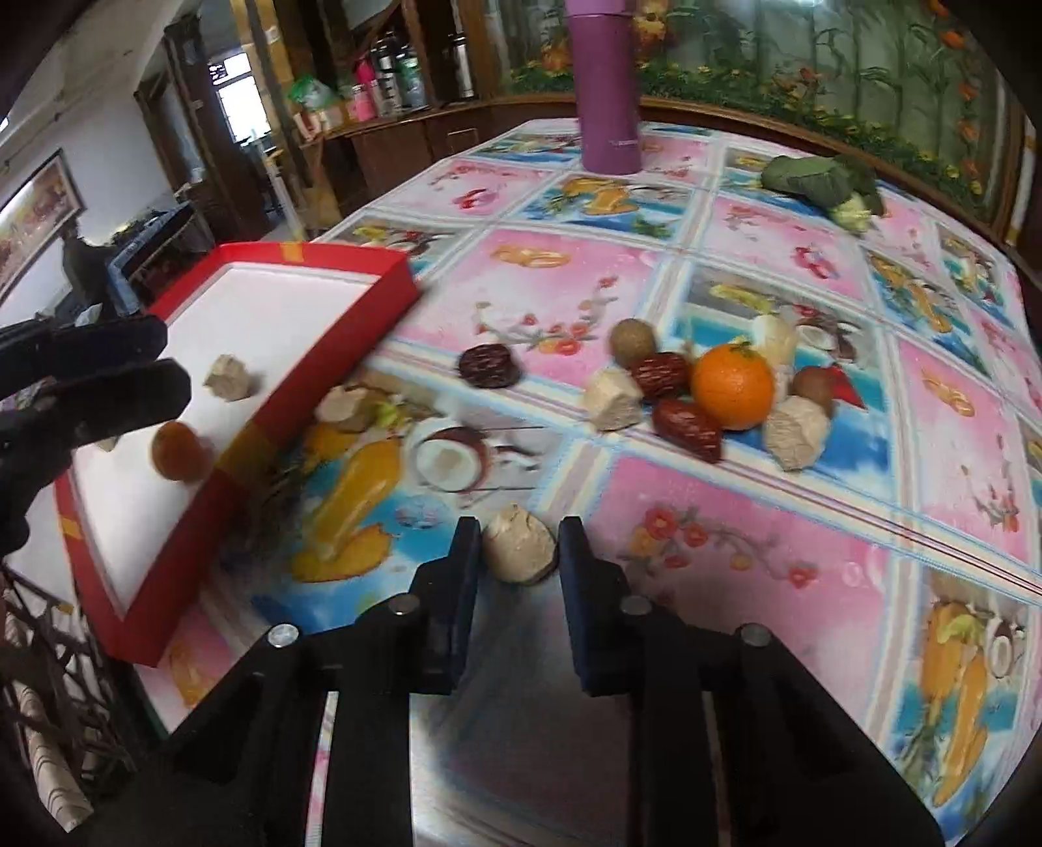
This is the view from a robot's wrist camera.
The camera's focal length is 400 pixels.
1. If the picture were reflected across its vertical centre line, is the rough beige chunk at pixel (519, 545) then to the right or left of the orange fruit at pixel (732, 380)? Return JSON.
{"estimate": "right"}
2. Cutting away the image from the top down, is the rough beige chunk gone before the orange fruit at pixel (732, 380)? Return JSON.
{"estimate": "no"}
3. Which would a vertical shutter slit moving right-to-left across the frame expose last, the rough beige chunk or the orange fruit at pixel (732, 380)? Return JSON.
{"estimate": "the rough beige chunk"}
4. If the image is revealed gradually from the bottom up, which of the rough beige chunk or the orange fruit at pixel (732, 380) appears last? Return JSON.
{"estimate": "the orange fruit"}
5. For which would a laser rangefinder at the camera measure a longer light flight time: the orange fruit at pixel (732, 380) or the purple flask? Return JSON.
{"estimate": "the purple flask"}
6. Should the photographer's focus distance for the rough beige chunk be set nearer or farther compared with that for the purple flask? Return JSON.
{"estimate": "nearer"}
